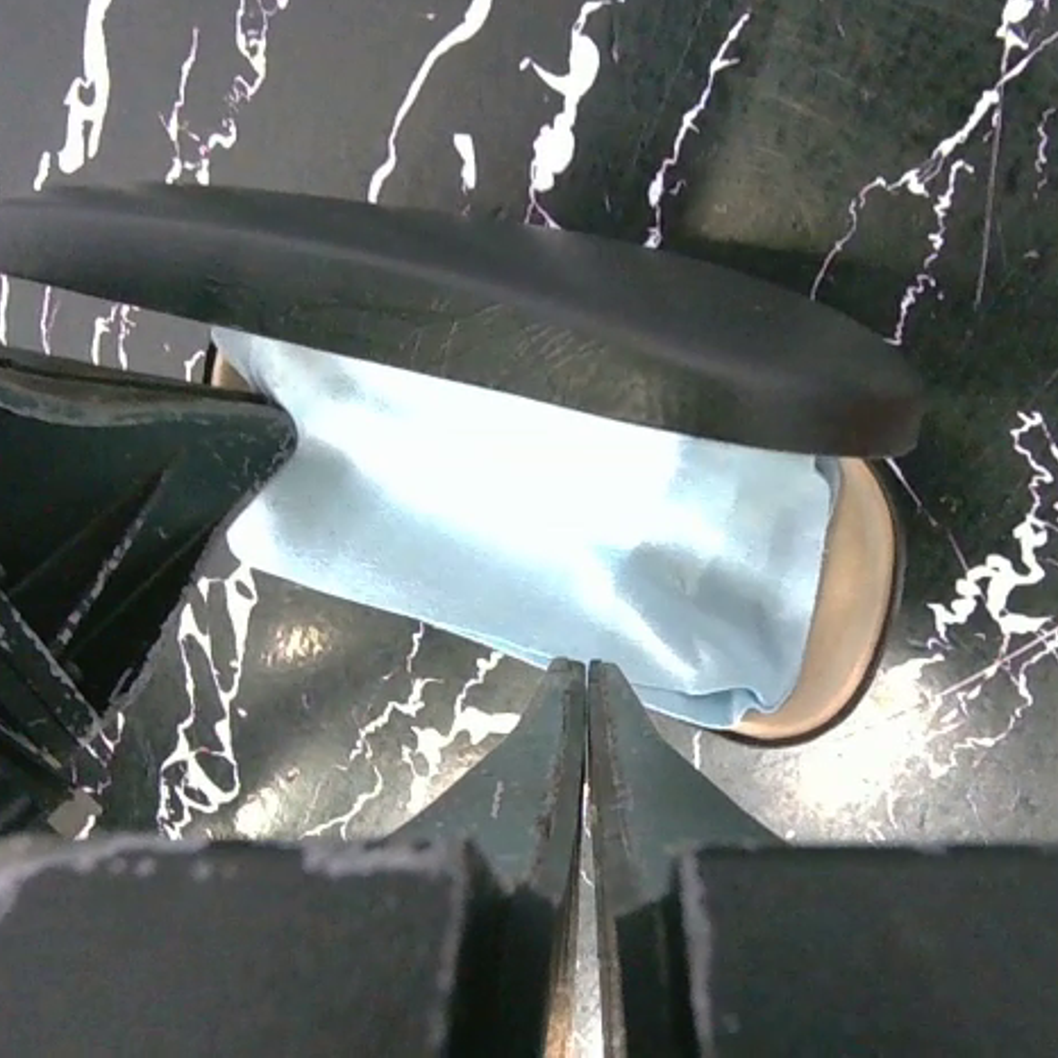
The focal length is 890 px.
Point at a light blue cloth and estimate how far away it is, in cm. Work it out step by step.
Location: (541, 530)
Edge pixels: (266, 484), (814, 603)
Apparent size = sqrt((814 - 266)**2 + (603 - 484)**2) = 561 px
Actual size ~ 11.5 cm
Depth = focal length * actual size / apparent size = 890 * 11.5 / 561 = 18.2 cm
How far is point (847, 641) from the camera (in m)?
0.168
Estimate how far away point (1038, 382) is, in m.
0.147
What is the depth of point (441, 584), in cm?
17.9
